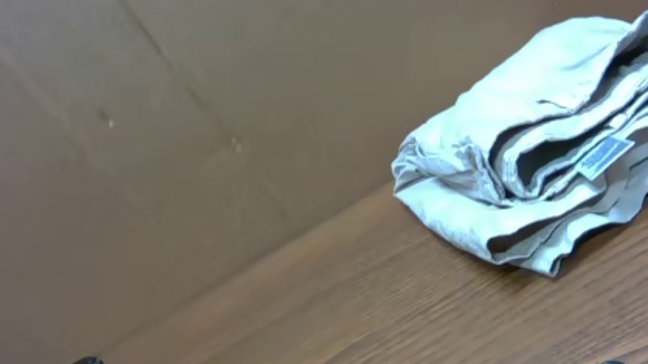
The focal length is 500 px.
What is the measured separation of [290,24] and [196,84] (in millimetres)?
129

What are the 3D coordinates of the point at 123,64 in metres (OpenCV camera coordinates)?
(-0.224, -0.131, 0.578)

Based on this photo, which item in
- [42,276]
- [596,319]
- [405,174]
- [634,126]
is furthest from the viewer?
[42,276]

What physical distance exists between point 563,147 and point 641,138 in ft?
0.168

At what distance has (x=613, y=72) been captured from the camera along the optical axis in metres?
0.396

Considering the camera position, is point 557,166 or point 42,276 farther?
point 42,276

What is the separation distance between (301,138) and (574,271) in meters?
0.367

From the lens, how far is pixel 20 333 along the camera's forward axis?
0.701 m

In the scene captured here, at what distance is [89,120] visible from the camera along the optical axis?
59.7 centimetres

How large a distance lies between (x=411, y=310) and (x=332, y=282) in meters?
0.127

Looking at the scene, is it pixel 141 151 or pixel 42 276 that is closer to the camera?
pixel 141 151

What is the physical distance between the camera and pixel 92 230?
64.8 centimetres

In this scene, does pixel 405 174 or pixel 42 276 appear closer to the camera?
pixel 405 174

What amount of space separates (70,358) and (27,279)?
0.451ft

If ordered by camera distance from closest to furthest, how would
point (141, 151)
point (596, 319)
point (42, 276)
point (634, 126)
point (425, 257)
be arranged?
point (596, 319), point (634, 126), point (425, 257), point (141, 151), point (42, 276)

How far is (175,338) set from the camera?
0.618 m

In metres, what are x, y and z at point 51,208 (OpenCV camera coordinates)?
(-0.335, 0.033, 0.634)

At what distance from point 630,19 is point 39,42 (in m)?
0.676

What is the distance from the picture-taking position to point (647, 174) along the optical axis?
1.156 ft

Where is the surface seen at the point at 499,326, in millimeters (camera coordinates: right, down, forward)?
(121, 99, 335)

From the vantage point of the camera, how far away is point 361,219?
0.595 m

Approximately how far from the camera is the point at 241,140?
619 mm

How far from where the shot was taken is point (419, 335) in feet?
1.227
